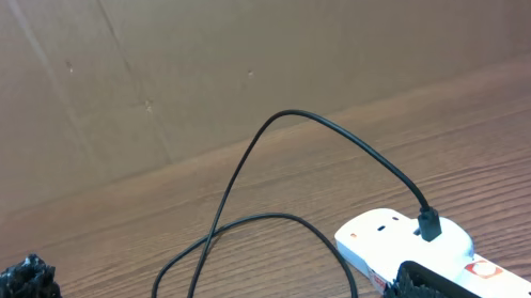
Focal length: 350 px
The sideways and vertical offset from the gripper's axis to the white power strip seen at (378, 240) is 12.4 centimeters to the right and 11.6 centimeters down.
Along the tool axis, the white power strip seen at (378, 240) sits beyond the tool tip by 15.8 centimeters.
